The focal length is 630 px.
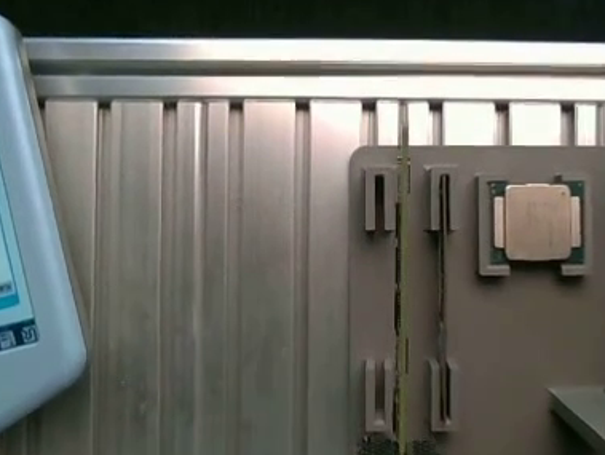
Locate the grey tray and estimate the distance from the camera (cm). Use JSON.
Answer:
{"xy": [502, 353], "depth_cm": 35.5}

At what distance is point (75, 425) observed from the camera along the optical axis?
15.34 inches

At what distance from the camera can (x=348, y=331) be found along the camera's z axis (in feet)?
1.210

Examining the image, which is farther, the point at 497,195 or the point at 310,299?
the point at 310,299

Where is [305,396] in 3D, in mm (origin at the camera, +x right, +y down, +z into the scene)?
(3, 100, 375)

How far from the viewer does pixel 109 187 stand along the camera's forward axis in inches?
15.30

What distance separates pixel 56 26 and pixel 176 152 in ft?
3.339

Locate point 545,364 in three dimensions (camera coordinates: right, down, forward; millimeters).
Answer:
(141, 80, 353)

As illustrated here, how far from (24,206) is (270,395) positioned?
17.2cm

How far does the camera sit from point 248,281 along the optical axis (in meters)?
0.380

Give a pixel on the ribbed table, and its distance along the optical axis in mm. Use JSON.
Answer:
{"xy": [211, 304], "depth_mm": 382}

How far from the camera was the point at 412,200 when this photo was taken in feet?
1.186

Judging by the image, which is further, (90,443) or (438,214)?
(90,443)

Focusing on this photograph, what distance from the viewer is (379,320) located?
363 millimetres

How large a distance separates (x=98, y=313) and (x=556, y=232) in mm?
271

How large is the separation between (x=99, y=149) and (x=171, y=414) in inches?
6.45

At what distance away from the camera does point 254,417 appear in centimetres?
37.9

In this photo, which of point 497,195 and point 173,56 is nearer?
point 497,195

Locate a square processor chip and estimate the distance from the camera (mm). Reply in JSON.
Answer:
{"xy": [535, 221], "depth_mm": 340}

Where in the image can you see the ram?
(404, 304)

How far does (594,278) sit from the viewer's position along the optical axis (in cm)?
35.0
